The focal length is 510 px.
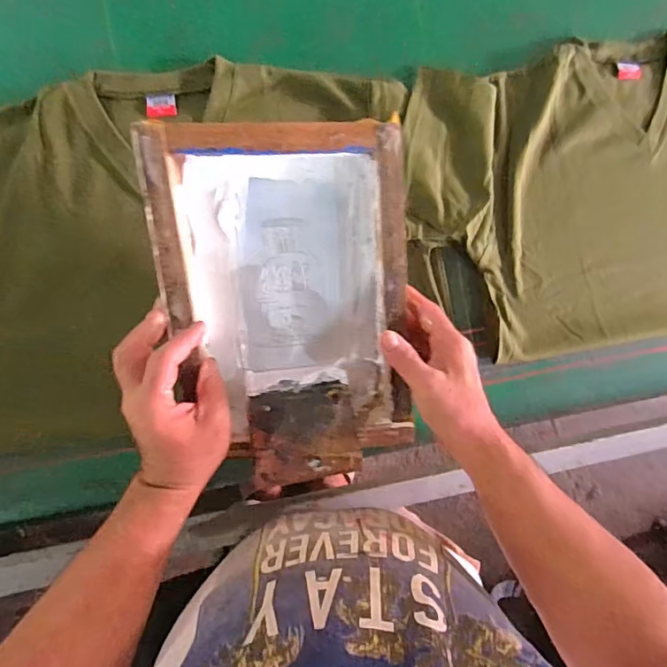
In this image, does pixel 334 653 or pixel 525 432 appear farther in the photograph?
pixel 525 432

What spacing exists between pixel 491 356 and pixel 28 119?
548 millimetres

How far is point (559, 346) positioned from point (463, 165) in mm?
236

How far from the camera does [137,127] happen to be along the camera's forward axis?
0.423 m

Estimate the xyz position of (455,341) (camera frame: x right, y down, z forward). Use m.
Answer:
(0.112, 0.008, 0.458)

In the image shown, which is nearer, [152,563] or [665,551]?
[152,563]

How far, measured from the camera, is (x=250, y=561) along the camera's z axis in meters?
0.418

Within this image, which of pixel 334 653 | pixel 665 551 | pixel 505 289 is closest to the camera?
pixel 334 653

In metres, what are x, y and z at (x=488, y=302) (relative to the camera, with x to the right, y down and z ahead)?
(0.180, -0.035, 0.580)

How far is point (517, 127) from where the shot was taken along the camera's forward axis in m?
0.603

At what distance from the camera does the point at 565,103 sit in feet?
1.987

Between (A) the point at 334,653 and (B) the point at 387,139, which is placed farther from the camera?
(B) the point at 387,139

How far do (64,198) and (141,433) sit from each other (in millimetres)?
275

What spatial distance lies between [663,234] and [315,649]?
0.611 m

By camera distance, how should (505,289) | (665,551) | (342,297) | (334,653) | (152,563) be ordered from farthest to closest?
(665,551) > (505,289) > (342,297) > (152,563) > (334,653)

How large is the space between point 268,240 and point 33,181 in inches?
9.98

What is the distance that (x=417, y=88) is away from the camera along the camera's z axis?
0.591 metres

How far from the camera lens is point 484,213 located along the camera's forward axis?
1.896ft

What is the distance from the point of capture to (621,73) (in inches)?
24.71

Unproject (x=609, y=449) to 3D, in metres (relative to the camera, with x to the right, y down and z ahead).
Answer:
(0.327, 0.138, 0.581)

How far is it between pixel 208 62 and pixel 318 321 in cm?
31.3

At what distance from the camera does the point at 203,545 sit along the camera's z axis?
0.566m

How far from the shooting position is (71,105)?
0.550 meters
